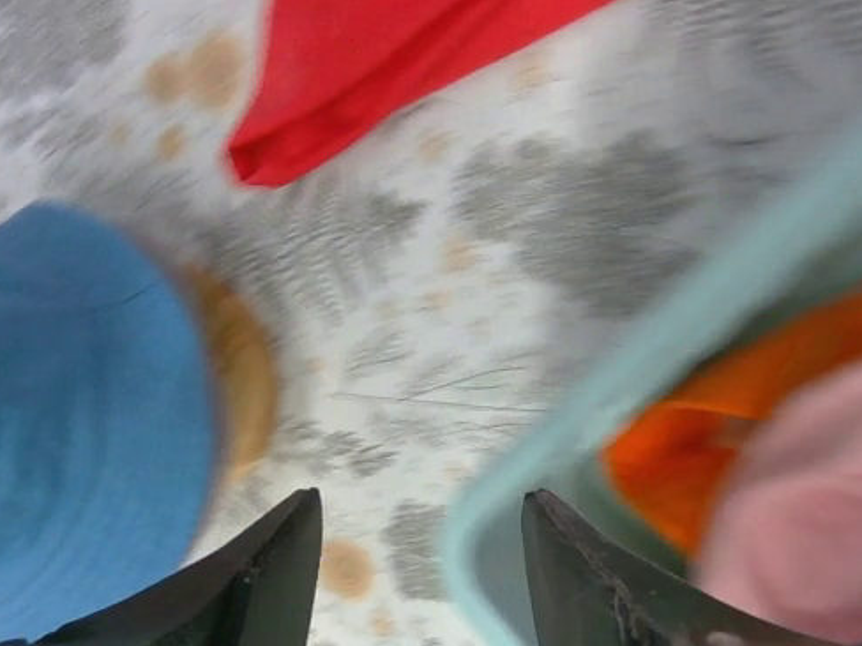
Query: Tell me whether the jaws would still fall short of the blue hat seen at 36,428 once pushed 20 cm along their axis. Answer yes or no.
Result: no
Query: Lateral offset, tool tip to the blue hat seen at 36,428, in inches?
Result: 6.3 in left
